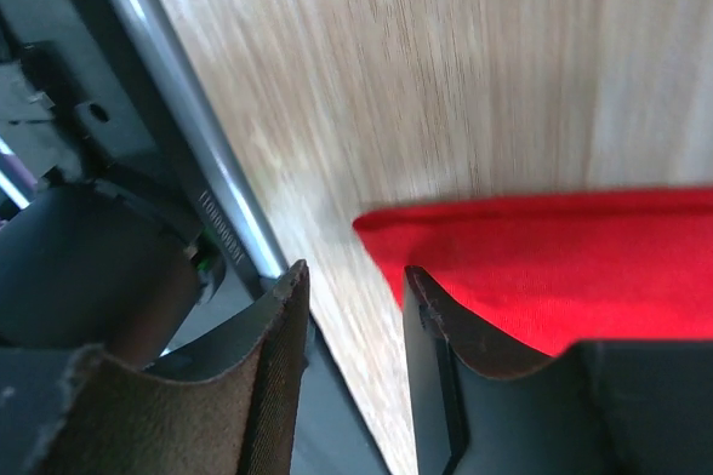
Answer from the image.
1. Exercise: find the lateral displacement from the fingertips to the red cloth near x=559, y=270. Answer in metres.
0.057 right
